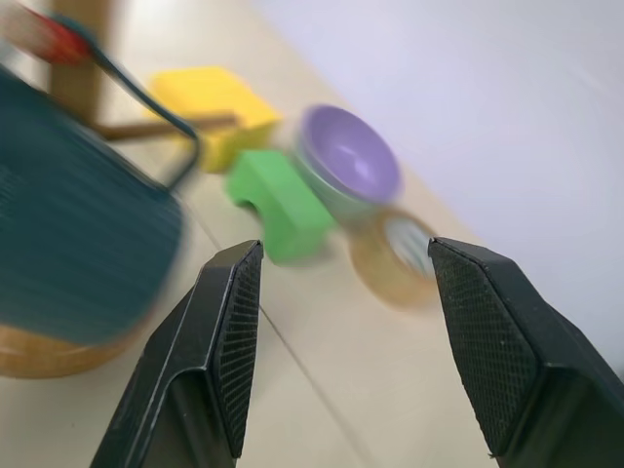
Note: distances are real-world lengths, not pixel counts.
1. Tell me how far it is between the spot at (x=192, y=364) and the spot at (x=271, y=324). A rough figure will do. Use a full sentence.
The vector from the spot at (x=192, y=364) to the spot at (x=271, y=324) has a length of 28 centimetres.
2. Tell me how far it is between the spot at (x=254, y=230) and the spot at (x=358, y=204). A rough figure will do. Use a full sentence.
The vector from the spot at (x=254, y=230) to the spot at (x=358, y=204) has a length of 11 centimetres.
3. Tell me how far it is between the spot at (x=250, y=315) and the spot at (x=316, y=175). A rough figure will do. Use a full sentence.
The vector from the spot at (x=250, y=315) to the spot at (x=316, y=175) has a length of 32 centimetres.
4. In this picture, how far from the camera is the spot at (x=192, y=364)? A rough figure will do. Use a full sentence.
In this image, the depth of the spot at (x=192, y=364) is roughly 6 centimetres.
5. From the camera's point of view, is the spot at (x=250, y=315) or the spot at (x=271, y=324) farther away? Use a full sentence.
Of the pair the spot at (x=271, y=324) and the spot at (x=250, y=315), the one farther out is the spot at (x=271, y=324).
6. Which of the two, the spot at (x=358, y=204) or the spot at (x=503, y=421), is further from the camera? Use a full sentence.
Of the spot at (x=358, y=204) and the spot at (x=503, y=421), the one farther from the camera is the spot at (x=358, y=204).
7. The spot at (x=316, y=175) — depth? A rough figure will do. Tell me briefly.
The depth of the spot at (x=316, y=175) is 39 centimetres.
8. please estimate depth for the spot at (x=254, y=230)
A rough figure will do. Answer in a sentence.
The distance from the camera to the spot at (x=254, y=230) comes out to 39 centimetres.
